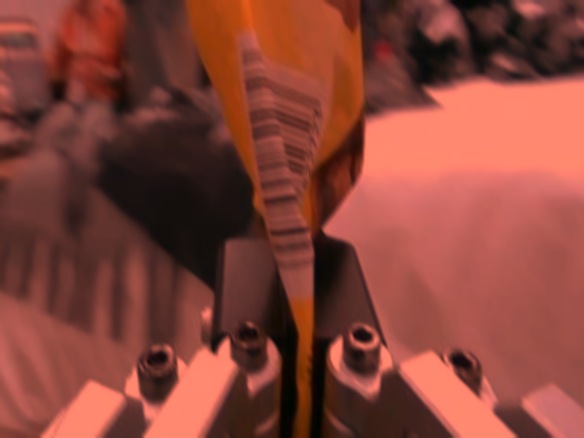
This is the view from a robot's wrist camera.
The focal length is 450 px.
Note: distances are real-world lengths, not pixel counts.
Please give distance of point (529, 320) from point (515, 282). 1.6 cm
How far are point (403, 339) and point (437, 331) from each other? 1.9 cm
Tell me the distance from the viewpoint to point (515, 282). 25.4 cm
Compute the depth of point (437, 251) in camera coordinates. 27.0 cm
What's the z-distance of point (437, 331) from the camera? 26.9 cm
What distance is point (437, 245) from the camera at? 27.1 cm
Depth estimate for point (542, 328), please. 24.8 cm
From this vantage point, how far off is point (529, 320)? 25.1 cm
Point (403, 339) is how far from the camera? 27.3 cm
